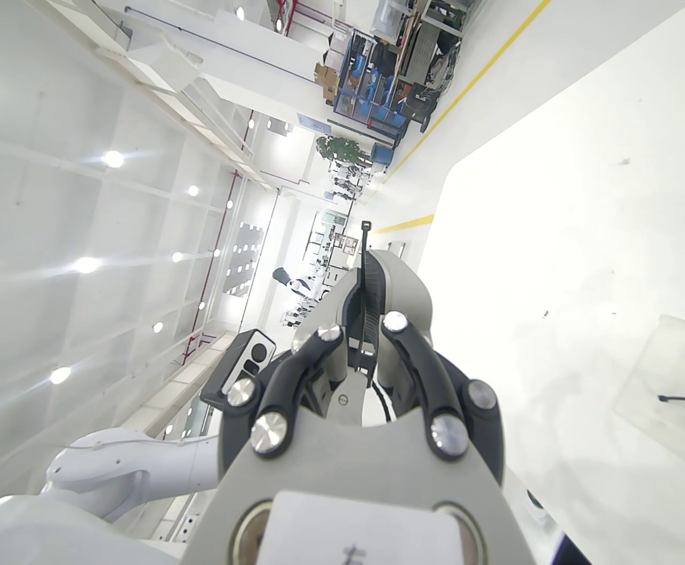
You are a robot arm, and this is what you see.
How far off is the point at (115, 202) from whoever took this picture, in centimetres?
413.8 centimetres

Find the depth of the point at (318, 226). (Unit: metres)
6.983 metres

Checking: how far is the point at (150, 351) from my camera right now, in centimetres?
550.3 centimetres

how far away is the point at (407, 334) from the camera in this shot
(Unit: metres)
0.083 metres

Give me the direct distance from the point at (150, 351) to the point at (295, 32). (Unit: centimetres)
813.6 centimetres

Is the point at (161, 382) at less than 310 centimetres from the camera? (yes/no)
no

